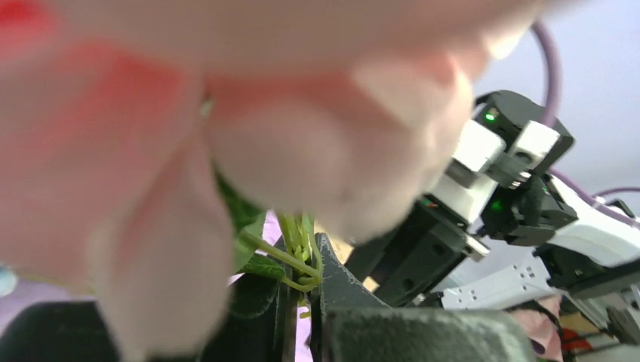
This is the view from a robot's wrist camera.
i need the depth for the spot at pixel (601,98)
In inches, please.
Maybe 23.0 in.

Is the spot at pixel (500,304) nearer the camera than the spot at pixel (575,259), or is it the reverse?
The spot at pixel (575,259) is nearer.

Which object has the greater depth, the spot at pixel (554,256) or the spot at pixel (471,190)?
The farther one is the spot at pixel (554,256).

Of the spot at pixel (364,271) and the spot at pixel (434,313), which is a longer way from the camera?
The spot at pixel (364,271) is the farther one.

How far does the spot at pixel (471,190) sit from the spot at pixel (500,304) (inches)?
The distance is about 17.5 in.

